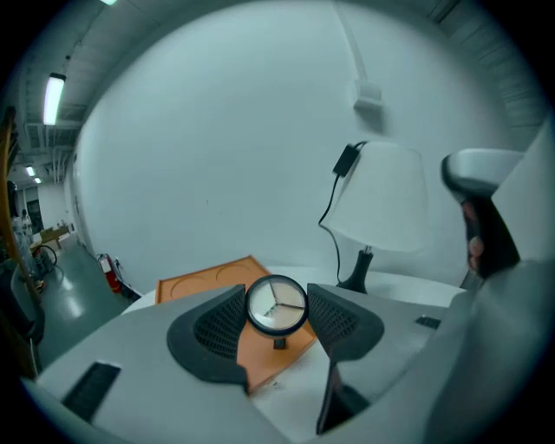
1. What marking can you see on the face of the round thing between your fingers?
Dark lines meeting near the middle
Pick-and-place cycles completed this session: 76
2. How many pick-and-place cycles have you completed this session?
I have completed 76 pick-and-place cycles this session.
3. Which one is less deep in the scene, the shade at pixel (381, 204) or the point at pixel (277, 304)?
the point at pixel (277, 304)
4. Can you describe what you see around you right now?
My gripper is holding a small round object with a dark rim in front of a white table, which has an orange tray and a lamp on it. A plain pale wall stands behind the table. To the left, a room with a grey-green floor and bright ceiling lights stretches away.
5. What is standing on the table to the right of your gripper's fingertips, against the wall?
A table lamp
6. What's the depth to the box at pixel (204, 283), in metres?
about 0.249 metres
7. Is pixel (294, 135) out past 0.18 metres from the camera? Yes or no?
yes
